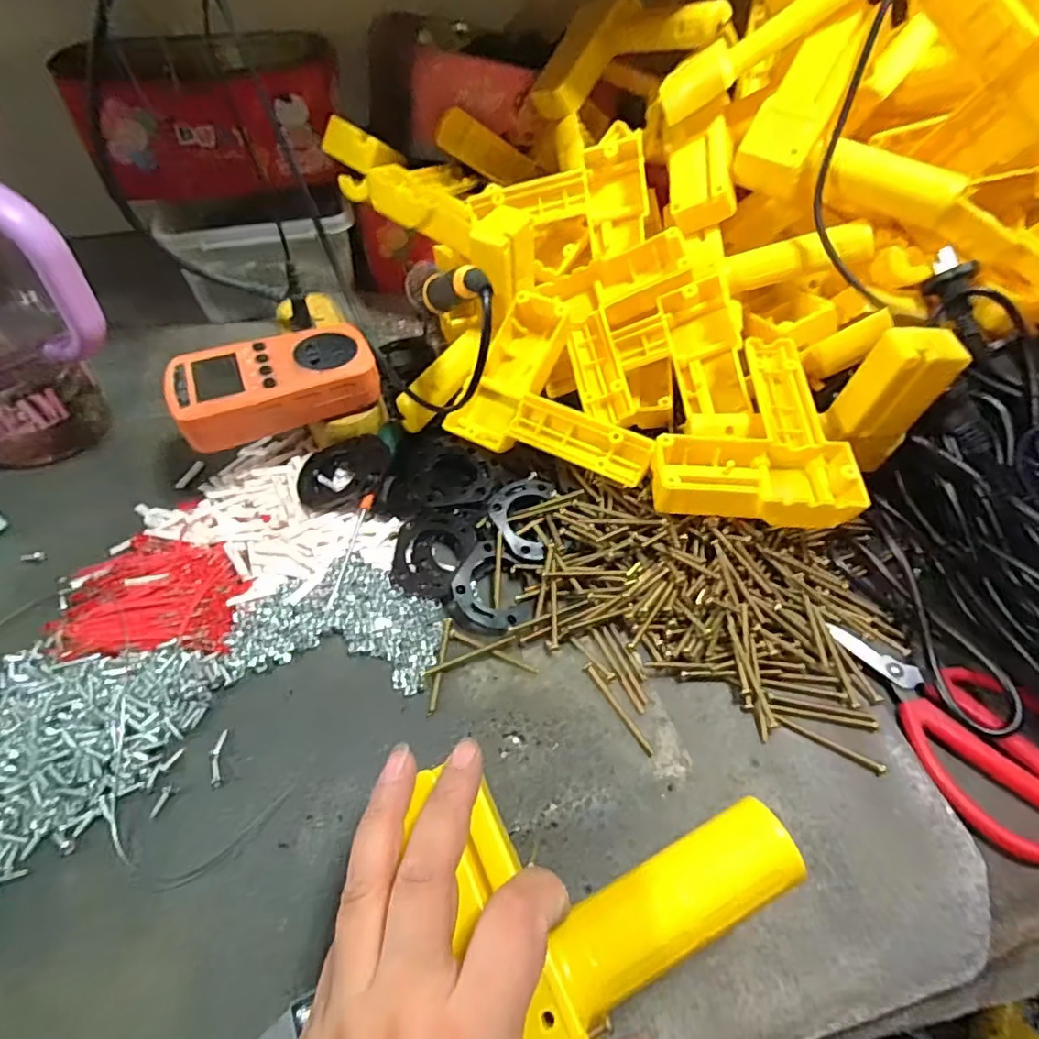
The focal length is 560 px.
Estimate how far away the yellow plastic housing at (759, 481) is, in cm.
33.8
